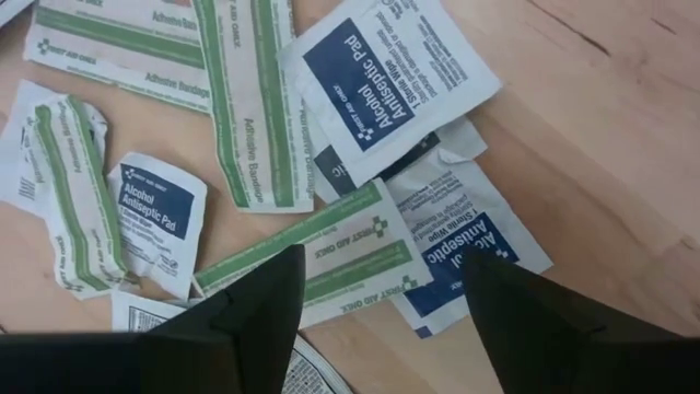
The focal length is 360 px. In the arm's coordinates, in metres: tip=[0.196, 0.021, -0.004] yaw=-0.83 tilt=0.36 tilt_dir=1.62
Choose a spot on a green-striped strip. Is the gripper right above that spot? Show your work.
Green-striped strip: at (318, 258)
Going straight down, the gripper lands at: (390, 255)
Gap right in the picture ≈ -0.025 m
Gap up in the picture ≈ -0.003 m
Picture right, in the arm's axes = (cos(yaw), sin(yaw)) = (cos(-0.83), sin(-0.83)) = (0.675, -0.738)
Picture up, in the arm's axes = (-sin(yaw), cos(yaw)) = (0.738, 0.675)
Move = gap right * picture right + gap up * picture up = -0.025 * (0.675, -0.738) + (-0.003) * (0.738, 0.675) = (-0.019, 0.016) m
Goal = tip + move = (0.196, 0.021) + (-0.019, 0.016) = (0.177, 0.037) m
Distance to move = sqrt((-0.019)^2 + 0.016^2) = 0.025 m
Lined up (within 0.02 m)? 0.025 >= 0.02, so no
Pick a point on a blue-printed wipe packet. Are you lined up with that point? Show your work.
Blue-printed wipe packet: at (470, 246)
Going straight down, the gripper lands at: (390, 255)
Gap right in the picture ≈ 0.025 m
Gap up in the picture ≈ 0.005 m
Picture right, in the arm's axes = (cos(yaw), sin(yaw)) = (cos(-0.83), sin(-0.83)) = (0.675, -0.738)
Picture up, in the arm's axes = (-sin(yaw), cos(yaw)) = (0.738, 0.675)
Move = gap right * picture right + gap up * picture up = 0.025 * (0.675, -0.738) + 0.005 * (0.738, 0.675) = (0.021, -0.015) m
Goal = tip + move = (0.196, 0.021) + (0.021, -0.015) = (0.217, 0.006) m
Distance to move = sqrt(0.021^2 + (-0.015)^2) = 0.026 m
Lined up (within 0.02 m)? 0.026 >= 0.02, so no
